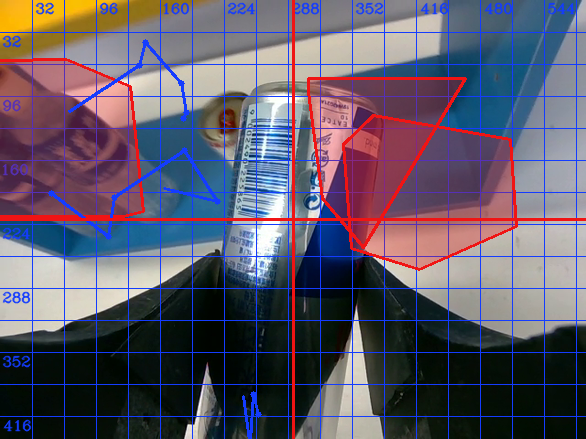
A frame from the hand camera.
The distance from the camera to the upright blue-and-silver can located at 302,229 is 11.2 centimetres.
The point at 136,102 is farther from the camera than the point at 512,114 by 31.9 centimetres.
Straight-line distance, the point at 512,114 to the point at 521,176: 14.9 centimetres.
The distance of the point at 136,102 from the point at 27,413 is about 58.4 centimetres.
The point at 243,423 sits 11.3 centimetres from the camera.
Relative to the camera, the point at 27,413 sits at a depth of 4.9 centimetres.
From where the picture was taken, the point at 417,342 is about 6.8 centimetres away.
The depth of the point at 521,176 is 35.5 centimetres.
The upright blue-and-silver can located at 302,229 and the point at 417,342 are 5.3 centimetres apart.
